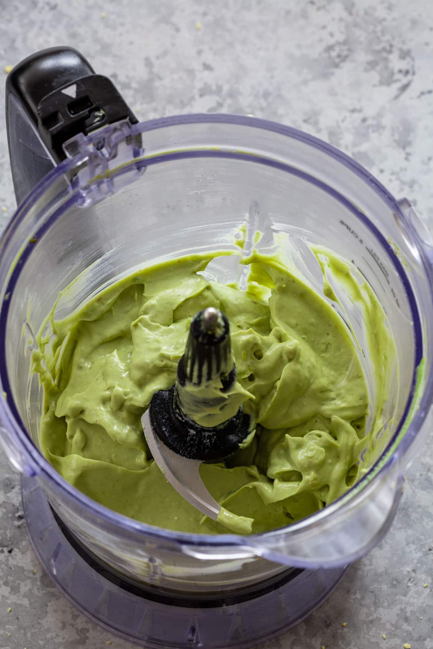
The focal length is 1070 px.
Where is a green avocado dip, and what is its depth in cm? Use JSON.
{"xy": [269, 388], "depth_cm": 49.6}
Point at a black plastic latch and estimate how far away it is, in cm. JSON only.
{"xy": [79, 111], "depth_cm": 44.3}
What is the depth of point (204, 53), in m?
0.658
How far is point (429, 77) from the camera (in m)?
0.656
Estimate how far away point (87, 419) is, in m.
0.487
